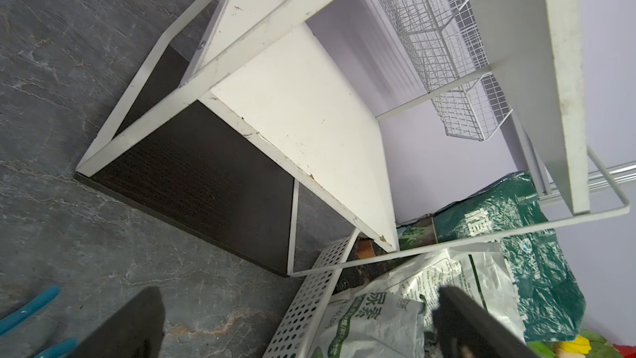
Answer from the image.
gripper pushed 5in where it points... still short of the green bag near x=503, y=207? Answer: yes
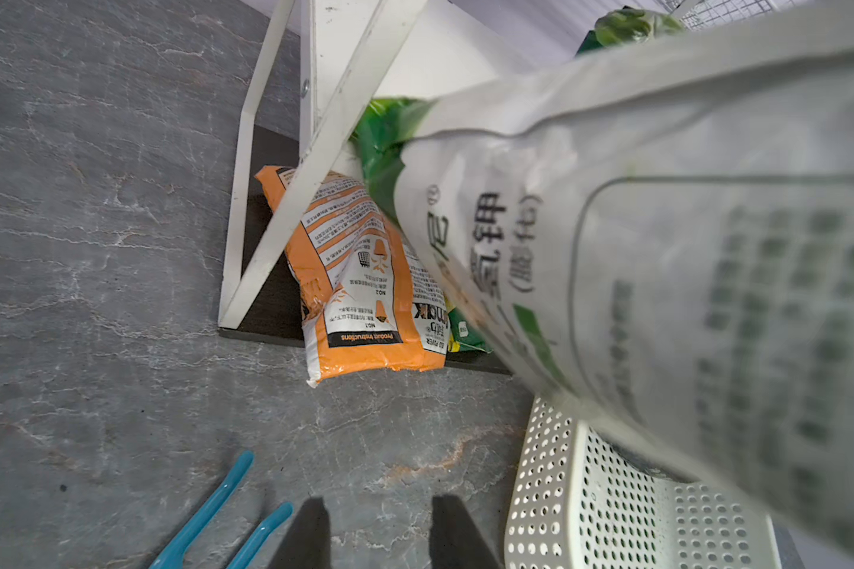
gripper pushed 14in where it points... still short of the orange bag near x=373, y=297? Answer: no
